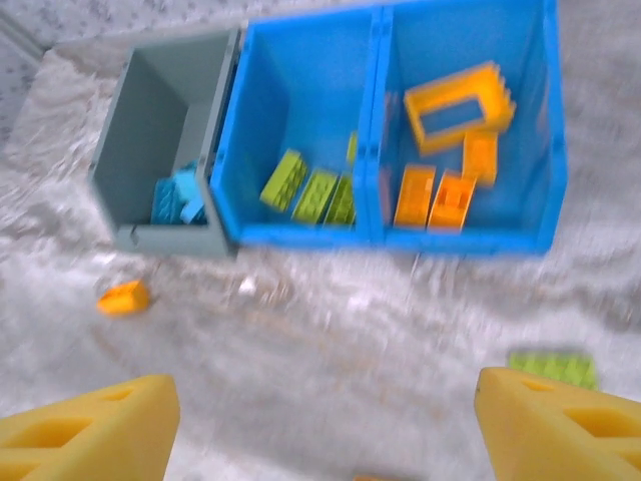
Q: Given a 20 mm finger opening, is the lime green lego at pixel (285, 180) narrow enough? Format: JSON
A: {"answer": false}
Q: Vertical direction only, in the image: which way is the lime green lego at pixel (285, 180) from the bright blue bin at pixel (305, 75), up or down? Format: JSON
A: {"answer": "down"}
